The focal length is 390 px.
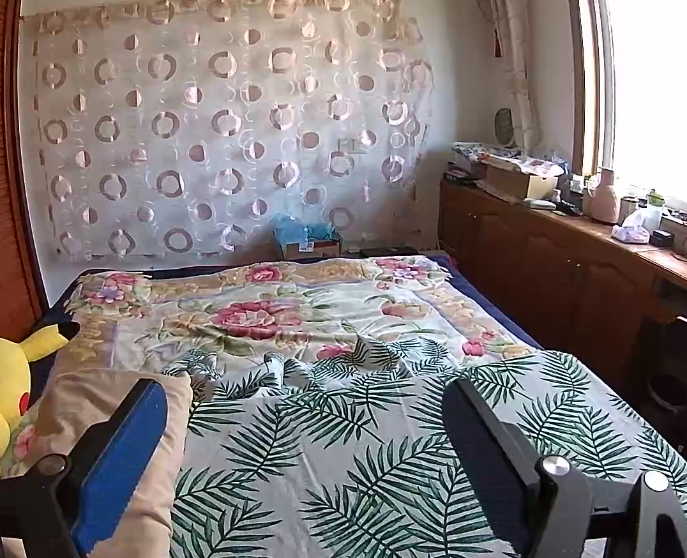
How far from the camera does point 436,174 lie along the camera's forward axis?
230.1 cm

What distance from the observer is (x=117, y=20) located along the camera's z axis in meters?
1.48

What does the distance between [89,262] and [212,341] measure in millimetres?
1381

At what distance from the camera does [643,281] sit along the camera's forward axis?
1.12 m

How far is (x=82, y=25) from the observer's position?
1.42m

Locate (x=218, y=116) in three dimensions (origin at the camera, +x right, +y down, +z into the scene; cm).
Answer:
(-63.0, -84.2, 184.1)

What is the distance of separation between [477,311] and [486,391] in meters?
0.85

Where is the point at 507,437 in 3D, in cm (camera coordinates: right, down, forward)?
(3.9, 3.6, 8.1)

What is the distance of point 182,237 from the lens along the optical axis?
1992 mm

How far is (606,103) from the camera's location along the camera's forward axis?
1571mm

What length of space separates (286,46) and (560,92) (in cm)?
149.0

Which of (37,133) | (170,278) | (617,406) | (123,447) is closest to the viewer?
(123,447)

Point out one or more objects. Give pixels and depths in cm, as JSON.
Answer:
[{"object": "beige pillow", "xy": [147, 492], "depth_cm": 26.7}, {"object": "palm-leaf print cloth", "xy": [345, 492], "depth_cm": 31.4}, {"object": "floral blanket", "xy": [288, 313], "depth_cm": 119.6}]

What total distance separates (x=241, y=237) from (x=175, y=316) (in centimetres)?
102.7

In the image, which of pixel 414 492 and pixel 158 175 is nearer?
pixel 414 492

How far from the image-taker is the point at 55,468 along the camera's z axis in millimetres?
60

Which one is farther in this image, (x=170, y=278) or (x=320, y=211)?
(x=320, y=211)

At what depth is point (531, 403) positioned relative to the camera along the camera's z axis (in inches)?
16.72
